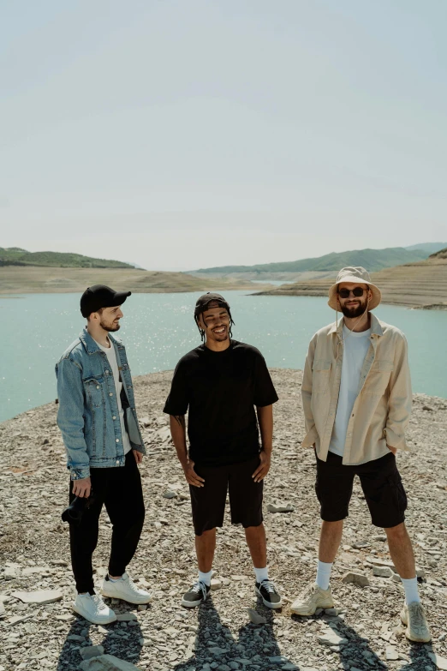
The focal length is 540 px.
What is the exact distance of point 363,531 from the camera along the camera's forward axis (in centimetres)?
514

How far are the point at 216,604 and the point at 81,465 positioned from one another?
4.58 feet

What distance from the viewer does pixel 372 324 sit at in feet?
11.2

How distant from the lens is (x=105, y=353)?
3.48 meters

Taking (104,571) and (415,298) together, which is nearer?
(104,571)

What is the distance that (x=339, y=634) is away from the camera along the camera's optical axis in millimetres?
3371

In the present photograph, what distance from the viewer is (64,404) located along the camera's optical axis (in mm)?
3312

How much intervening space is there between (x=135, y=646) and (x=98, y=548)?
1.52 meters

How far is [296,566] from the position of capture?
14.4ft

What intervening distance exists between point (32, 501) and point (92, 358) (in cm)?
323

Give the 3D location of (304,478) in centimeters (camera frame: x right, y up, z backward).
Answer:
(98, -174, -658)

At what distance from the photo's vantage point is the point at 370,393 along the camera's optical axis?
3.35m

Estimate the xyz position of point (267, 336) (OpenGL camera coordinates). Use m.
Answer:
(3.11, -0.06, -38.12)

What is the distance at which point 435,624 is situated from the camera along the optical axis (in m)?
3.48

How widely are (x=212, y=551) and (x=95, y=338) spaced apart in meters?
1.67

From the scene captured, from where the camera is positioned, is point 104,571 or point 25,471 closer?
point 104,571

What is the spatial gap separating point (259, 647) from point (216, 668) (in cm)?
32

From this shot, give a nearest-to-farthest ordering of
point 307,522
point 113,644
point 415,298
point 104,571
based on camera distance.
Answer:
1. point 113,644
2. point 104,571
3. point 307,522
4. point 415,298

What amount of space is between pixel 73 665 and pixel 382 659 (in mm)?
1770

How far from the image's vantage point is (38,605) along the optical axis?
3.65m

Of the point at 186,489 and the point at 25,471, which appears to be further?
the point at 25,471

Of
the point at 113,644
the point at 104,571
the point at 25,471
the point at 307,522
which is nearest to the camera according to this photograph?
the point at 113,644

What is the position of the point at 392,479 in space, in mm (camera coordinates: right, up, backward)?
(1056, -898, -3377)
